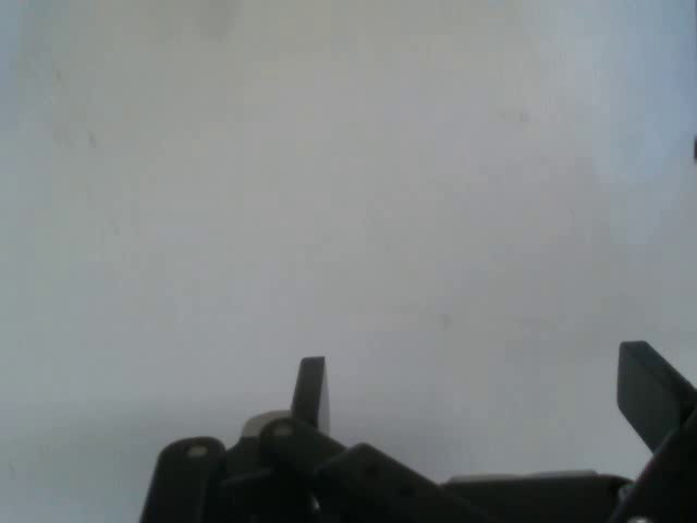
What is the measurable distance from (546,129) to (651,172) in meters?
0.060

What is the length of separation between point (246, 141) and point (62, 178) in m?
0.101

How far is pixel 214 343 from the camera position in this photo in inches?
14.14

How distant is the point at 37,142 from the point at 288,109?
136mm

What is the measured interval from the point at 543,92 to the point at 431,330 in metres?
0.140

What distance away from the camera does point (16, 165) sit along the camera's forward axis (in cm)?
35.8

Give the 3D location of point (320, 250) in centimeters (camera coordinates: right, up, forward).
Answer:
(-1.5, 0.6, 35.6)

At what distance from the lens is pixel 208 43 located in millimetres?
354

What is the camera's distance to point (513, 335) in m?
0.356

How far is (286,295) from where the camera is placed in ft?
1.173

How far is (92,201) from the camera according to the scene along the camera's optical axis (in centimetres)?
35.8

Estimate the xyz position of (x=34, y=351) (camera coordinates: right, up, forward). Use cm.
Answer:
(-17.1, -4.9, 36.1)

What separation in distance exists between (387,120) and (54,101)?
0.585ft

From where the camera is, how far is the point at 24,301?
36.0cm

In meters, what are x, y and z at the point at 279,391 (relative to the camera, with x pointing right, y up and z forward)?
(-0.038, -0.072, 0.359)

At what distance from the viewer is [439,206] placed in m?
0.354

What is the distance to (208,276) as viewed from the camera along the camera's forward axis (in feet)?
1.175

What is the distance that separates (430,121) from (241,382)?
0.573 feet
